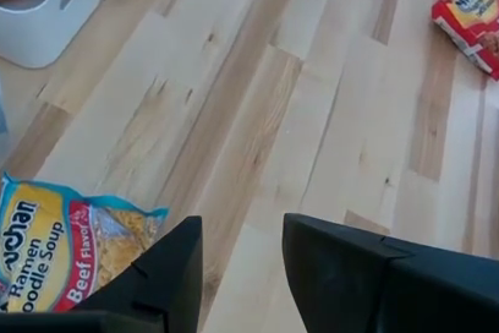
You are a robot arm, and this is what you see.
**Question:** If the end effector should aim straight at the blue-and-pink beef packet at (x=49, y=246), what in-plane move is needed, in mm? Roughly is fine. Number only. Positive means right and up.
**Answer:** -113, -83

**Question:** In the approach direction, what's the distance between the fingertips and the blue-and-pink beef packet at (x=49, y=246), in mm? Roughly is fine. Number only.
**Answer:** 129

